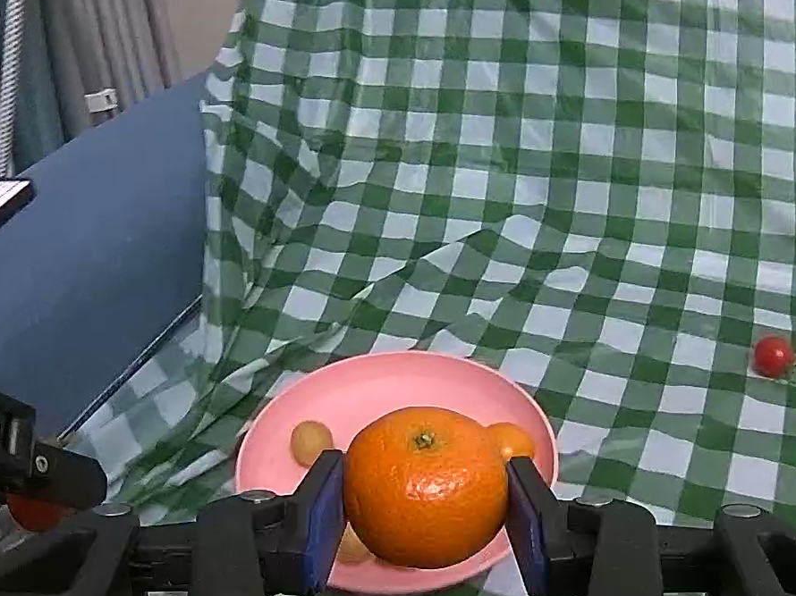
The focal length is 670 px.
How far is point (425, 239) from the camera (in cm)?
63.7
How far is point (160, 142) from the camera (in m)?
0.539
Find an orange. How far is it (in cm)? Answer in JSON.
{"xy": [427, 490], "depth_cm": 12.2}
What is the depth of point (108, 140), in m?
0.534
